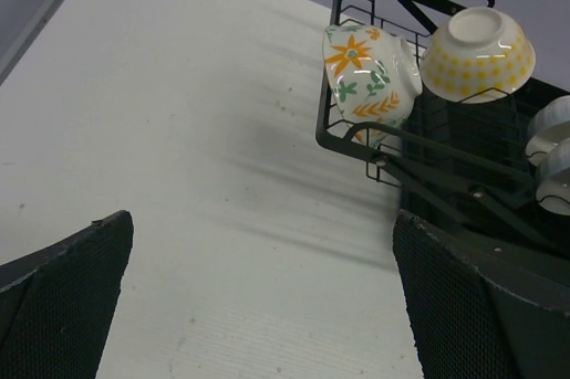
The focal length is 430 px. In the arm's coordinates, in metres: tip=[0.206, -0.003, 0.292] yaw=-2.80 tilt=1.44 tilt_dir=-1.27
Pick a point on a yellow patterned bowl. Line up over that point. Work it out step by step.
Yellow patterned bowl: pixel (479, 56)
Spot straight below the gripper: (171, 372)
Error right in the picture ≈ 0.249 m
Error up in the picture ≈ 0.276 m
Picture right, in the arm's axes = (cos(yaw), sin(yaw)) = (cos(-2.80), sin(-2.80)) = (-0.942, -0.335)
Picture up, in the arm's axes = (-sin(yaw), cos(yaw)) = (0.335, -0.942)
Move = error right × picture right + error up × picture up = 0.249 × (-0.942, -0.335) + 0.276 × (0.335, -0.942) = (-0.142, -0.343) m
Goal = tip + move = (0.206, -0.003) + (-0.142, -0.343) = (0.064, -0.346) m
Length of the move = √((-0.142)² + (-0.343)²) = 0.371 m
Lined up already (within 0.02 m)? 0.371 ≥ 0.02, so no
